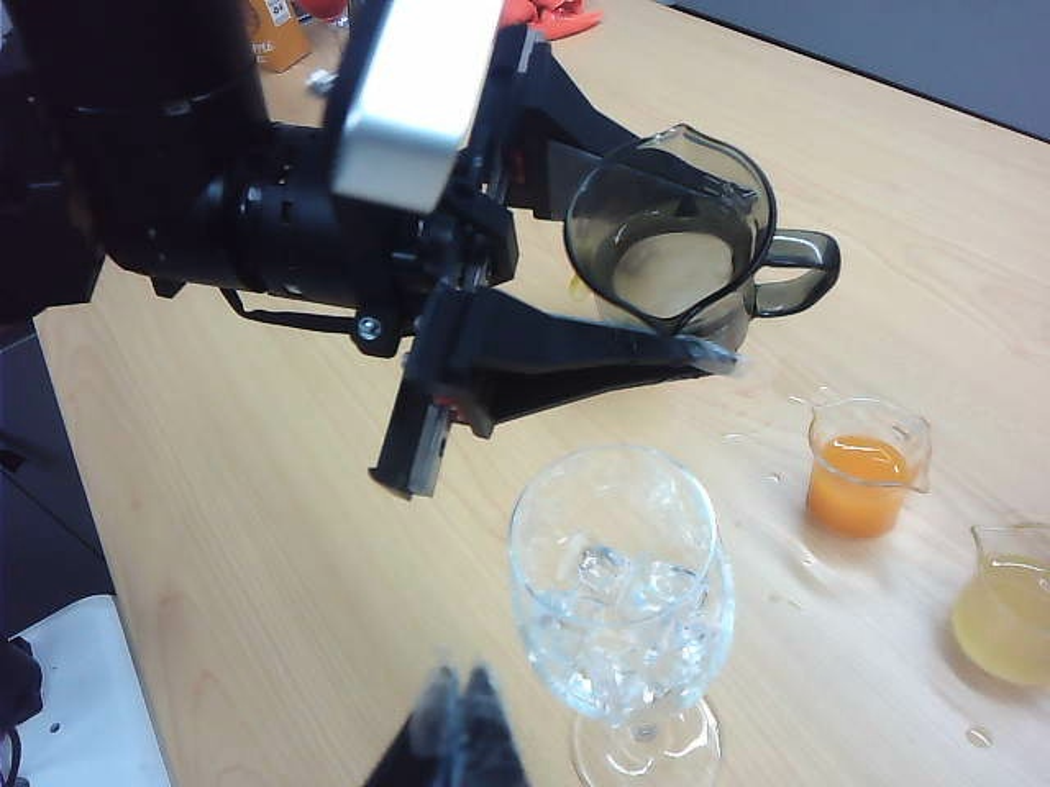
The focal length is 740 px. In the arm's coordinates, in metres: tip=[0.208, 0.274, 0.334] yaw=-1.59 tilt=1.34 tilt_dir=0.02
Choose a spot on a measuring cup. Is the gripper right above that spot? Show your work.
Measuring cup: pixel (632, 213)
Going straight down, the gripper lands: below the picture
Error right in the picture ≈ 0.030 m
Error up in the picture ≈ 0.158 m
Picture right, in the arm's axes = (cos(yaw), sin(yaw)) = (cos(-1.59), sin(-1.59)) = (-0.019, -1.000)
Picture up, in the arm's axes = (-sin(yaw), cos(yaw)) = (1.000, -0.019)
Move = error right * picture right + error up * picture up = 0.030 * (-0.019, -1.000) + 0.158 * (1.000, -0.019) = (0.157, -0.033) m
New position = tip + move = (0.208, 0.274) + (0.157, -0.033) = (0.365, 0.241) m
Distance to move = sqrt(0.157^2 + (-0.033)^2) = 0.160 m
Lined up (within 0.02 m)? 0.160 >= 0.02, so no
